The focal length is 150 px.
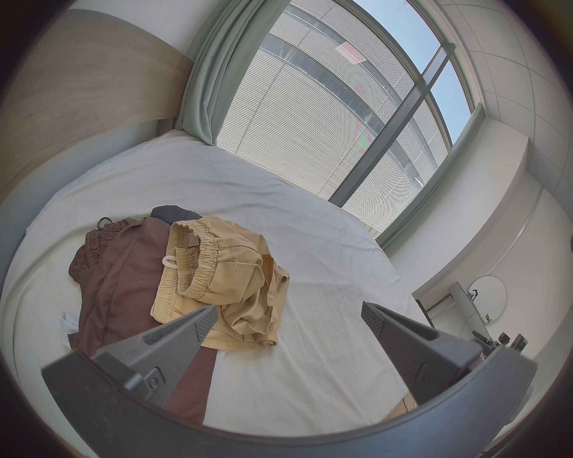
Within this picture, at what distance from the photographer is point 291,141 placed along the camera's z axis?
117.4cm

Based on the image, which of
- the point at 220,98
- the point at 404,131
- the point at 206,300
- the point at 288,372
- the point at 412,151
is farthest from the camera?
the point at 412,151

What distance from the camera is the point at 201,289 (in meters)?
0.203

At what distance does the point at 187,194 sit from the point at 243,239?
340 mm

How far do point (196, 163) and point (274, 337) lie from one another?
76.5 cm

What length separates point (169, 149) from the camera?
1.933 ft

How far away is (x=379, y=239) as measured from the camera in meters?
1.943

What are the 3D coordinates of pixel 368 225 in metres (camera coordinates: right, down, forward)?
(1.071, -0.051, 1.885)

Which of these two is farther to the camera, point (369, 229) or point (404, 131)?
point (369, 229)

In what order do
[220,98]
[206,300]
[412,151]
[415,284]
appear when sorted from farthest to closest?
[415,284] > [412,151] > [220,98] > [206,300]

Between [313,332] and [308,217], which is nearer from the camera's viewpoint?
[313,332]

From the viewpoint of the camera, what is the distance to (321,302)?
44.9 centimetres

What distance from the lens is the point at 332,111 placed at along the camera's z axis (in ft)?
3.505

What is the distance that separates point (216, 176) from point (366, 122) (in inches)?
55.66

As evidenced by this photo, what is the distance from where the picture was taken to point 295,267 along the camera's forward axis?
1.667ft

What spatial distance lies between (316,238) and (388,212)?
1.625 meters

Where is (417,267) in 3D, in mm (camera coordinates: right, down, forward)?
(1662, 482, 1563)

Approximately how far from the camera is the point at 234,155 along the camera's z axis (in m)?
1.024

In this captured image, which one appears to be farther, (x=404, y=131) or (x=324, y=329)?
(x=404, y=131)

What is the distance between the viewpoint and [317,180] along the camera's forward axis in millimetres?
1481

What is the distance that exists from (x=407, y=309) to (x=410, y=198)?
1.627 m

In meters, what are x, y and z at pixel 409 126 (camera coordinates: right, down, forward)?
(1.258, -1.061, 1.129)

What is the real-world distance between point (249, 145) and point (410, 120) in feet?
5.312
